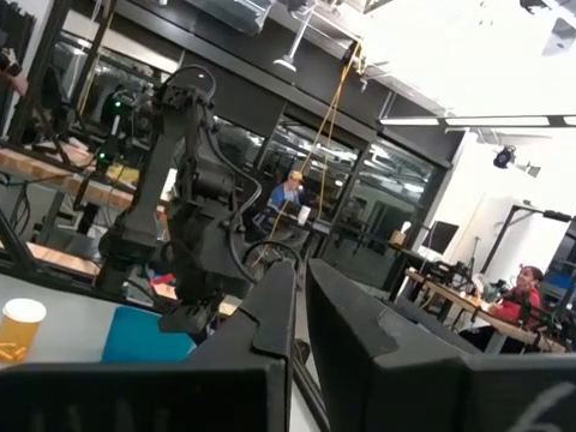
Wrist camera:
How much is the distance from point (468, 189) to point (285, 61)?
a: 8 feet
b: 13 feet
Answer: a
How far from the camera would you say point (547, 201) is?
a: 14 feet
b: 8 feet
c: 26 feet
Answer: a
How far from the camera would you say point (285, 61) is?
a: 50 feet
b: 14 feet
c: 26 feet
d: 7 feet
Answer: b
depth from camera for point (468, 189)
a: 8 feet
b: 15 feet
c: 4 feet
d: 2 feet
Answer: b
